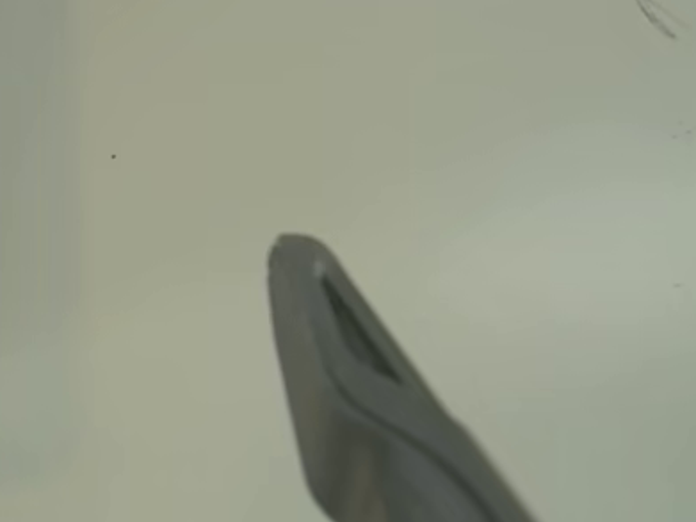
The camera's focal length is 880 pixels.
What is the direct line distance between the surface at (57, 332) and the surface at (267, 57)?
a: 0.382 m b: 0.229 m c: 0.137 m d: 0.082 m
b: 0.229 m
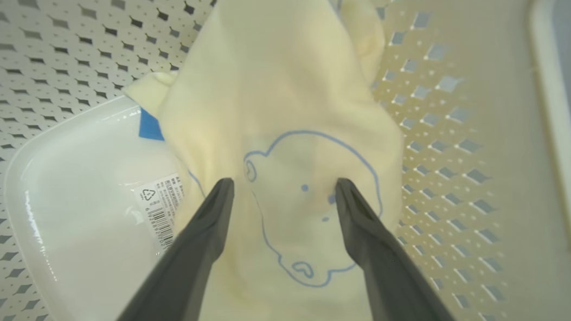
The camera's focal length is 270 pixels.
What is the direct line distance between the surface at (123, 251) and the surface at (111, 122)?
a: 0.054 m b: 0.101 m
b: 0.101 m
